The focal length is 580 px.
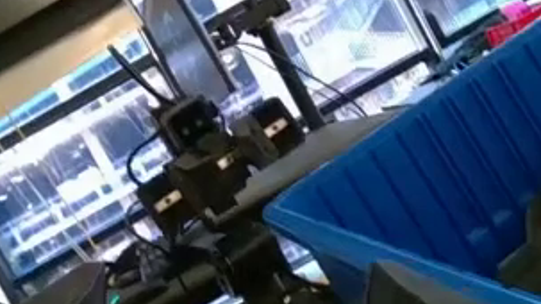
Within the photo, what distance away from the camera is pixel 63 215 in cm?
381.7

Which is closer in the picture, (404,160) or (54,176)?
(404,160)

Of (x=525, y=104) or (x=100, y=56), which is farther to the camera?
(x=100, y=56)

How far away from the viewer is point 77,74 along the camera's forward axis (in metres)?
3.851

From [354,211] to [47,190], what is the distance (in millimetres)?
3606

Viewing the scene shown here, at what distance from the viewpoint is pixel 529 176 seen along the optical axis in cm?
63.3

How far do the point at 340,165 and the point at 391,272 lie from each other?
0.488 metres

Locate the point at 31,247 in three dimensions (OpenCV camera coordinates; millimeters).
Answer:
(-1654, 659, 3793)

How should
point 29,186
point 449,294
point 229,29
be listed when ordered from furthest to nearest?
1. point 29,186
2. point 229,29
3. point 449,294

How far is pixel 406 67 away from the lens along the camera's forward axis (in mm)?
4252

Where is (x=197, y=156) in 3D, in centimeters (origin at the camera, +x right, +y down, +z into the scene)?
(-8.0, 0.5, 61.9)

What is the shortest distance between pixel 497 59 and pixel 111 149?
11.426 feet

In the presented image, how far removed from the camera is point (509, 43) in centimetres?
63.2

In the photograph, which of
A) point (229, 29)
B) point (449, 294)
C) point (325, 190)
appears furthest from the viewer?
point (229, 29)

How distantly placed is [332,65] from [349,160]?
3.706m

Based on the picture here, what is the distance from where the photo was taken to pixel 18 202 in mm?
3790

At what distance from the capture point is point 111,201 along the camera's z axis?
385.1cm

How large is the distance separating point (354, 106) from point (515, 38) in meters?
3.531

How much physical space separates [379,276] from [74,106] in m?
3.971

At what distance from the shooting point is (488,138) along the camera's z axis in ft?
2.048

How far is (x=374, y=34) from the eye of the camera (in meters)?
4.267

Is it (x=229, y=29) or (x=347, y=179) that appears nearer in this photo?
(x=347, y=179)

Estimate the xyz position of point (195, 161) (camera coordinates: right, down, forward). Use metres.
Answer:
(-0.081, 0.011, 0.609)
